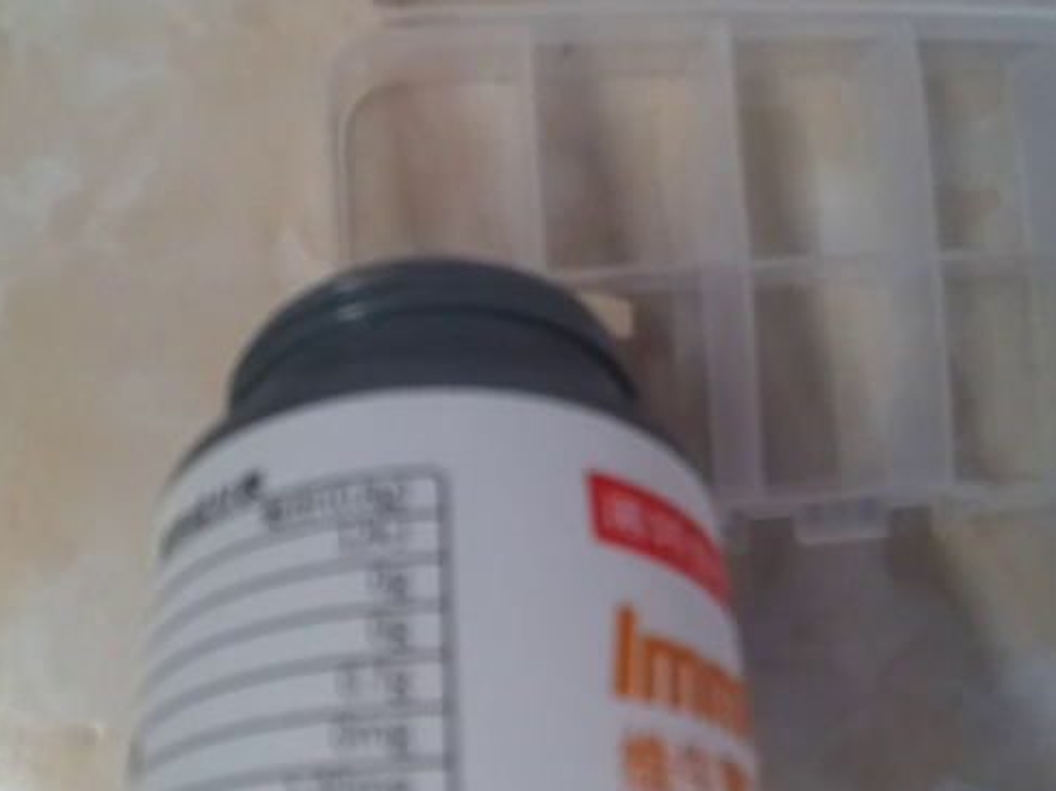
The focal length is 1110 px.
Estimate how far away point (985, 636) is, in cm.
15.1
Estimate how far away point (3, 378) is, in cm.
14.9
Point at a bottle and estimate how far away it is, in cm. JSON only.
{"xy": [445, 675], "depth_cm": 6.7}
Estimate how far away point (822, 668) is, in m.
0.15
